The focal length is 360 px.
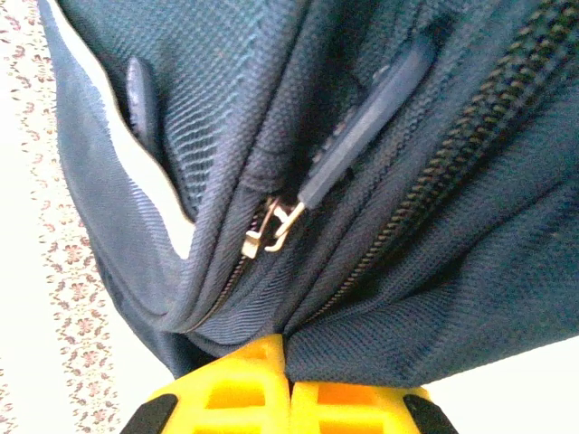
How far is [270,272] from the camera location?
0.08 metres

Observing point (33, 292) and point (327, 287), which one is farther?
point (33, 292)

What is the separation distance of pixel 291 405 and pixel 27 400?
632mm

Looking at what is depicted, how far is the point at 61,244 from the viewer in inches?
18.60

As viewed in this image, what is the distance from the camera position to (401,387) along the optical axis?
6.4 cm

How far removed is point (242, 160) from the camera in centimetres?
6.8

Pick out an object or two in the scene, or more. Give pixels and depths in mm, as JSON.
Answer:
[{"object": "metal zipper slider", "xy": [253, 243], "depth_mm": 78}]

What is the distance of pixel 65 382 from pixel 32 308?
14.1cm

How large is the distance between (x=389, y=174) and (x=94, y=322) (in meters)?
0.59

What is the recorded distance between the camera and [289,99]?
0.06 meters

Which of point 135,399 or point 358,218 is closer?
point 358,218

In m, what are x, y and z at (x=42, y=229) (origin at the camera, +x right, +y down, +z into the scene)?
(-0.319, 0.011, 0.453)

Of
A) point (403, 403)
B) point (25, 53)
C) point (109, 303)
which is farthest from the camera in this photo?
point (109, 303)

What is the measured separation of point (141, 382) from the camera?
24.57 inches

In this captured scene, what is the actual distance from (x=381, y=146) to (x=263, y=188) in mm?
24

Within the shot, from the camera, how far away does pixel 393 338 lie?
2.57 inches

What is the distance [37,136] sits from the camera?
0.42 meters

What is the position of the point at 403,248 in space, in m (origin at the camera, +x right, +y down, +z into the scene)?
(0.023, 0.006, 0.072)
